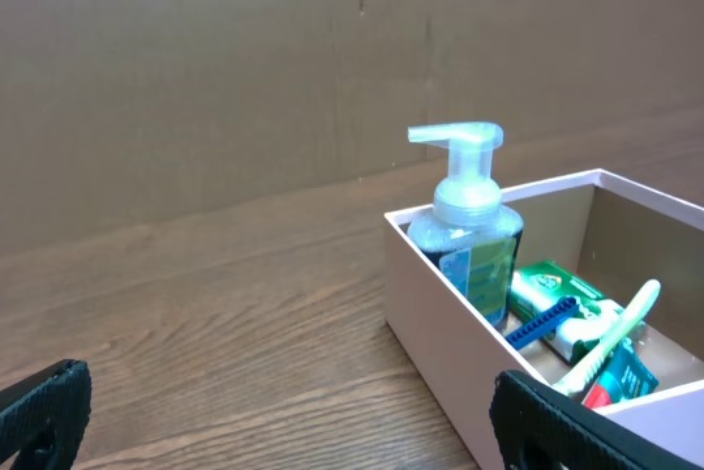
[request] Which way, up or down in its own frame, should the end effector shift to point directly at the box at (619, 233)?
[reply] Down.
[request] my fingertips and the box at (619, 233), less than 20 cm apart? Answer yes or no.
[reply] No.
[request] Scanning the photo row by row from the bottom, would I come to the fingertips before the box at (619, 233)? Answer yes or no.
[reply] Yes.
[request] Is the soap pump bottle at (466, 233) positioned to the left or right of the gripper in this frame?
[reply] Right.
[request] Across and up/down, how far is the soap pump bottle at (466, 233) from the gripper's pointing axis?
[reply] Right: 0.12 m and down: 0.05 m.
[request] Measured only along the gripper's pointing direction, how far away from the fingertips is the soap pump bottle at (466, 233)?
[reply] 0.18 m.
